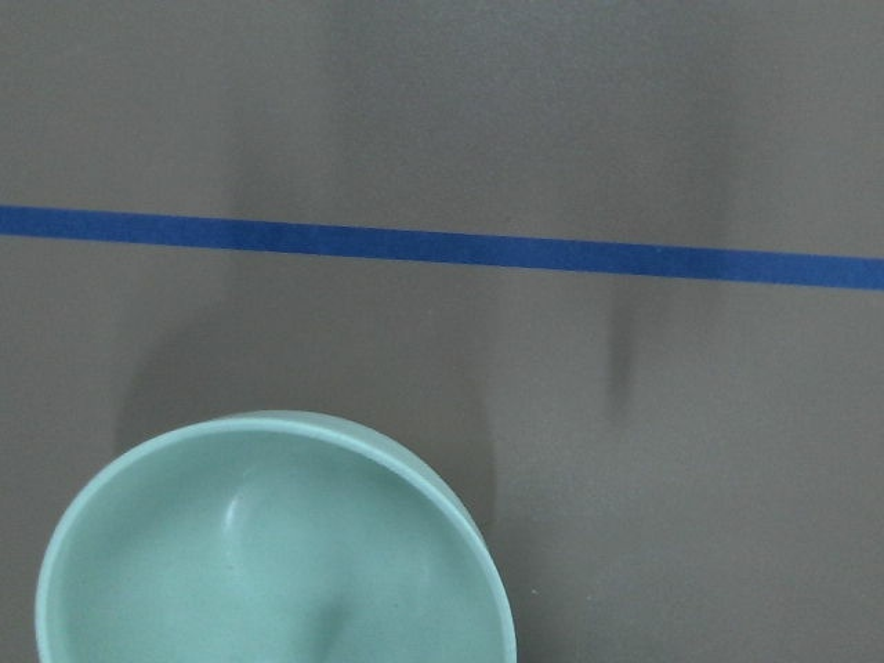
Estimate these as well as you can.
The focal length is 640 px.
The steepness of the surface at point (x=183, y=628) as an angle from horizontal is 58°.
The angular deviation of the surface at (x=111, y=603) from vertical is 26°.
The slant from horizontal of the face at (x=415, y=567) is 21°.
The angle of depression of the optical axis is 79°.
